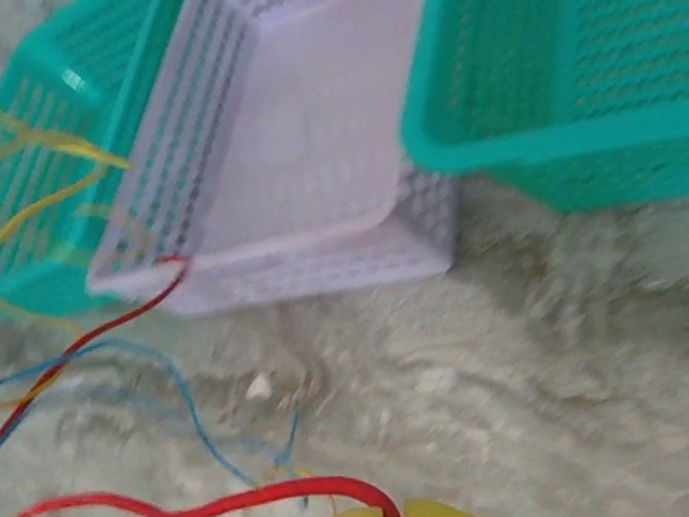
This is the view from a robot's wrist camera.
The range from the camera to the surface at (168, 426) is 45.9 centimetres.
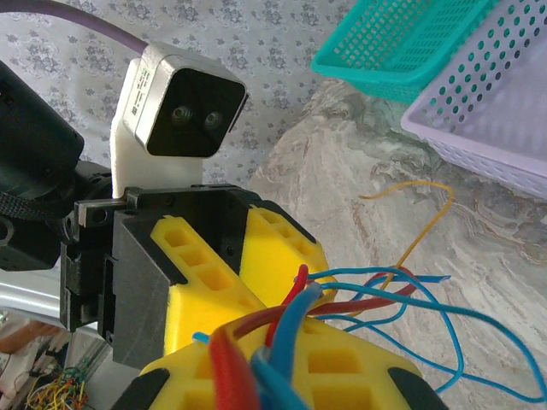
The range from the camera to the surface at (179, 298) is 10.3 centimetres.
